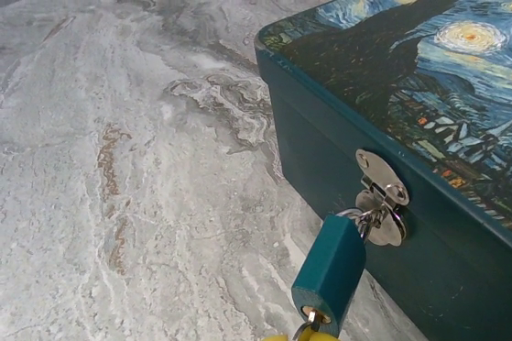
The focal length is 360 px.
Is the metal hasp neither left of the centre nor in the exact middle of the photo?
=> yes
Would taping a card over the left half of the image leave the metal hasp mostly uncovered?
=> yes
